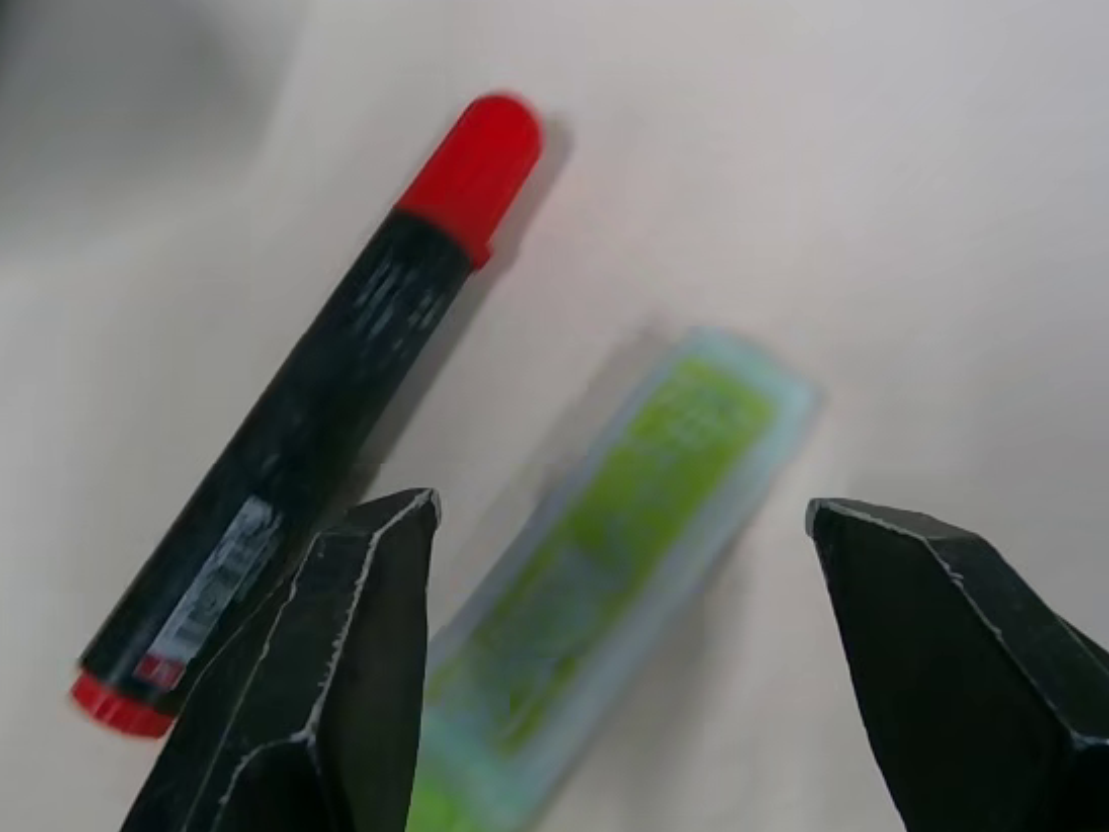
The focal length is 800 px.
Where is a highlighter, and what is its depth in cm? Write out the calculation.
Pixel: (332, 391)
Endpoints: (105, 724), (530, 112)
Size in pixels = sqrt((530 - 105)^2 + (724 - 112)^2) = 745 px
True size ≈ 12.5 cm
Depth = focal length * true size / size in pixels = 800 * 12.5 / 745 = 13.4 cm
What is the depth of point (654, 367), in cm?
13.8
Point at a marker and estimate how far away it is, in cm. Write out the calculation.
Pixel: (310, 434)
Endpoints: (106, 725), (531, 110)
Size in pixels = sqrt((531 - 106)^2 + (725 - 110)^2) = 748 px
True size ≈ 12.6 cm
Depth = focal length * true size / size in pixels = 800 * 12.6 / 748 = 13.5 cm
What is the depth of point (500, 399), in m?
0.143
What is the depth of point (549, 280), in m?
0.149
